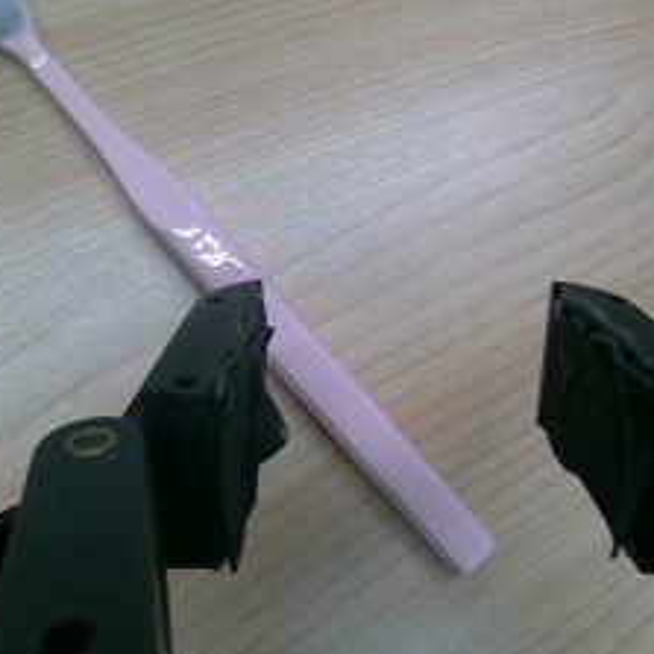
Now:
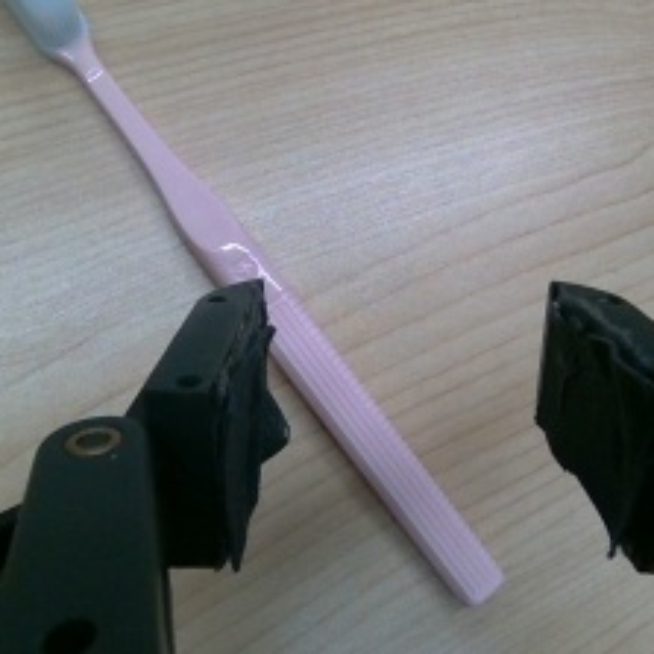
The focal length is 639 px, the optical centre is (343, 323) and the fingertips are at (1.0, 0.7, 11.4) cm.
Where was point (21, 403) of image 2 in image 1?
out of view
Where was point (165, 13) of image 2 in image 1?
out of view
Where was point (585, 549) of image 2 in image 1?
[577, 510]
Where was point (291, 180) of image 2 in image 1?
[250, 156]
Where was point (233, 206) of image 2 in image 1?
[192, 186]
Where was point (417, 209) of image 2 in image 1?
[381, 177]
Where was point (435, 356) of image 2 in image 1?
[410, 324]
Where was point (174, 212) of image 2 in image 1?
[132, 197]
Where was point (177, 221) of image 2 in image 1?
[135, 205]
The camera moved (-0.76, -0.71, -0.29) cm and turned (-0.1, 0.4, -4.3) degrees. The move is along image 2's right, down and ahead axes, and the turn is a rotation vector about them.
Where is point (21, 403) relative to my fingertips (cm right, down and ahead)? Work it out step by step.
Match in image 1: out of view, so can't triangulate
Depth ≈ 13.4 cm
Right of the camera = (x - centre x) * depth / focal length = (21 - 343) * 13.4 / 639 = -6.8 cm
Down from the camera = (y - centre y) * depth / focal length = (403 - 323) * 13.4 / 639 = 1.7 cm
Offset = (right, down, depth) - fingertips = (-6.8, 1.7, 13.4) - (1.0, 0.7, 11.4) = (-7.8, 1.0, 2.0) cm
Is that point where the fingertips would close? no
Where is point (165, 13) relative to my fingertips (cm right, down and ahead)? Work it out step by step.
Match in image 1: out of view, so can't triangulate
Depth ≈ 15.3 cm
Right of the camera = (x - centre x) * depth / focal length = (165 - 343) * 15.3 / 639 = -4.3 cm
Down from the camera = (y - centre y) * depth / focal length = (13 - 323) * 15.3 / 639 = -7.4 cm
Offset = (right, down, depth) - fingertips = (-4.3, -7.4, 15.3) - (1.0, 0.7, 11.4) = (-5.3, -8.1, 3.9) cm
Is that point where the fingertips would close? no
